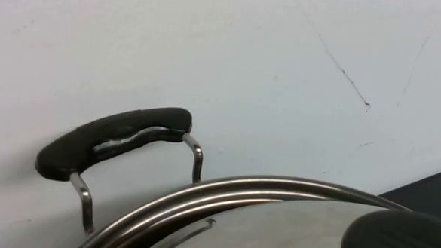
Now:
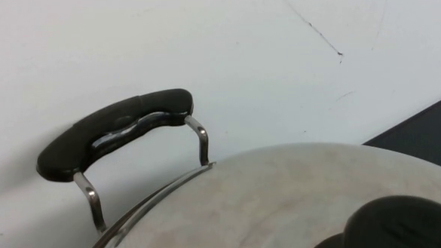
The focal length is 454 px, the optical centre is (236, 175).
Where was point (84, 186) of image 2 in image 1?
[79, 186]
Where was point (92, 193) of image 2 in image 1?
[86, 194]
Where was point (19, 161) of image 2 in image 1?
[19, 159]
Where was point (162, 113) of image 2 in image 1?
[161, 128]
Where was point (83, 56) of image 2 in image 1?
[96, 68]
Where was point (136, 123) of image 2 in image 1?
[136, 134]
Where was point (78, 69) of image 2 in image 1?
[90, 80]
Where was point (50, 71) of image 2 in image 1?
[63, 77]
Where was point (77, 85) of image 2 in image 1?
[86, 94]
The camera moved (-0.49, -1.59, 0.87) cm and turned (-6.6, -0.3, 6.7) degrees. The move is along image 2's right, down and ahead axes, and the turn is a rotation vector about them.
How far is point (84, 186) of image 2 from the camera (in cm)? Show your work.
In image 1: (79, 186)
Lens distortion: small
Without the rotation = (79, 186) rotated by (6.6, 0.3, -6.7) degrees = (81, 152)
Disparity in y = 152 - 186 = -34 px
Pixels from centre = 152 - 175 = -23 px
Depth = (focal length × move down - pixels from centre × move ahead) / disparity = (454 × (-1.59) - (-23) × 0.87) / (-34) = (-721.86 - (-20.01)) / (-34) = -701.85 / (-34) = 20.6 cm
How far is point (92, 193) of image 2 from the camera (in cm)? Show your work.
In image 1: (86, 194)
Lens distortion: small
Without the rotation = (86, 194) rotated by (6.6, 0.3, -6.7) degrees = (89, 159)
Disparity in y = 159 - 193 = -34 px
Pixels from centre = 159 - 175 = -16 px
Depth = (focal length × move down - pixels from centre × move ahead) / disparity = (454 × (-1.59) - (-16) × 0.87) / (-34) = (-721.86 - (-13.92)) / (-34) = -707.94 / (-34) = 20.8 cm
